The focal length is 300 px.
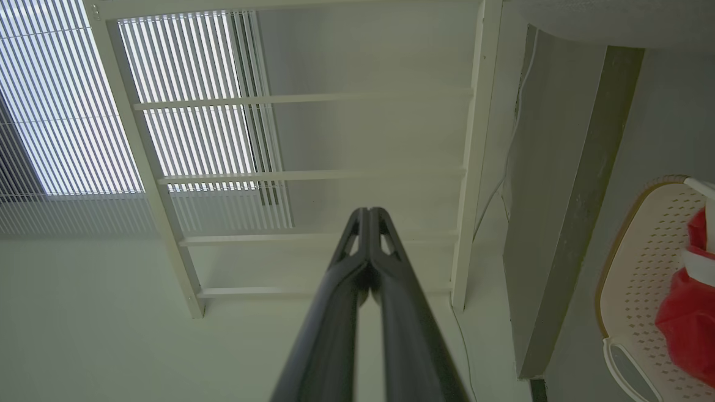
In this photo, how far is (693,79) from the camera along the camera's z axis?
41.5cm

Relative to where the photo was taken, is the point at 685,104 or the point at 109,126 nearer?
the point at 685,104

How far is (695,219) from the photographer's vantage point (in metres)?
0.375

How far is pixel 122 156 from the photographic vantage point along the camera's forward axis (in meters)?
1.100

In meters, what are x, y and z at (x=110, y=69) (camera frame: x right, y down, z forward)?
(-0.555, -0.297, 0.663)

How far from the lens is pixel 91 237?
4.033 feet

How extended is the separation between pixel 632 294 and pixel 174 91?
1.119 m

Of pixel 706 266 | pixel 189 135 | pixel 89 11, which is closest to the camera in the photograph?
pixel 706 266

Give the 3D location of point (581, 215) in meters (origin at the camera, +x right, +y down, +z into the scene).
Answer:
(0.500, 0.034, 0.648)

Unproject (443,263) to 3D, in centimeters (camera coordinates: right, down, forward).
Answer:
(29.0, 20.7, 98.6)

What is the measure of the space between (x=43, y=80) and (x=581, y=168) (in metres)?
1.620

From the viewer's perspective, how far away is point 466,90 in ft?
2.203

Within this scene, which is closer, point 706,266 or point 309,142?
point 706,266

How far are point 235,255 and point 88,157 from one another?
0.663m

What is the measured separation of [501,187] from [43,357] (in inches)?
68.22

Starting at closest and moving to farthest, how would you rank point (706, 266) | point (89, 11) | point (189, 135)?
point (706, 266)
point (89, 11)
point (189, 135)

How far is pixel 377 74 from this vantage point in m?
0.912

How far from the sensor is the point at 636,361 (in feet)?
1.332

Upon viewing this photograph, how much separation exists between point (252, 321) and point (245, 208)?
1.296 feet

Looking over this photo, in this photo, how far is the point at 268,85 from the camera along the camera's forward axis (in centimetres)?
83.9

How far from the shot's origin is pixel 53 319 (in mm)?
1100

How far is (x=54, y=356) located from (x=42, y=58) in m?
1.029
